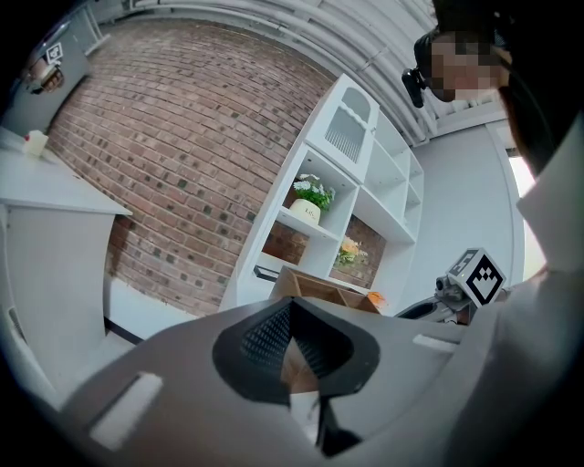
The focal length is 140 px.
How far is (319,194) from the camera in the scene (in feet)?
1.664

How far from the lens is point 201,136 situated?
21.83 inches

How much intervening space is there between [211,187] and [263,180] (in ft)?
0.877

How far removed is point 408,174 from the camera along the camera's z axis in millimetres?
732

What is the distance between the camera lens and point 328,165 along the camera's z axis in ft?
1.591

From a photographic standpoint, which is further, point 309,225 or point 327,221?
point 327,221

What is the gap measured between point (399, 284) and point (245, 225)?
3.491ft

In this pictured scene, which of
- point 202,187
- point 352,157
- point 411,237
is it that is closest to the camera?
point 352,157

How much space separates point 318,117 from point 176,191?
71.0cm

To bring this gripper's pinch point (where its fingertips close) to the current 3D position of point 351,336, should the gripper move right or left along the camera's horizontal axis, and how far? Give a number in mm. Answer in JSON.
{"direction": "right", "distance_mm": 17}

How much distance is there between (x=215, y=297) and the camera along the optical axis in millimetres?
627

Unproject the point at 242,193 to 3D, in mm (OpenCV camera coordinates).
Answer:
(-248, -185, 663)

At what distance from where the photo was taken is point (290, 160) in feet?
1.526

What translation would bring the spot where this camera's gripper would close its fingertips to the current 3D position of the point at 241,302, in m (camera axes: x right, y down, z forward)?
(-0.124, 0.114, 0.177)

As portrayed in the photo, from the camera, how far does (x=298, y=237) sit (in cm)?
78.7

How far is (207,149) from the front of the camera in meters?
0.576

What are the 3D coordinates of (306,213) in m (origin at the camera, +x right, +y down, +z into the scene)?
(0.053, -0.059, 0.489)

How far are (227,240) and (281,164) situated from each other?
0.505 meters

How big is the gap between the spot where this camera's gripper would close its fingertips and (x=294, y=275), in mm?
96

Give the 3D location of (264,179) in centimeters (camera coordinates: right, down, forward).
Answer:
(-14.5, -27.3, 70.3)

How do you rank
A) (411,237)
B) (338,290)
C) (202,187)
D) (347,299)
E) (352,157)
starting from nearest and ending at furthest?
1. (338,290)
2. (347,299)
3. (352,157)
4. (202,187)
5. (411,237)

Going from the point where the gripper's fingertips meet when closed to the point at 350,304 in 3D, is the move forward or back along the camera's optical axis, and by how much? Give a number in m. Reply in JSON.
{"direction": "forward", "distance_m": 0.146}

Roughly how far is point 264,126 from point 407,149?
1040 mm

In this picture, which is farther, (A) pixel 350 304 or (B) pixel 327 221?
(B) pixel 327 221

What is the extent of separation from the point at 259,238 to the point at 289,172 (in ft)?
0.747

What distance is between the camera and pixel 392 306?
0.749 metres
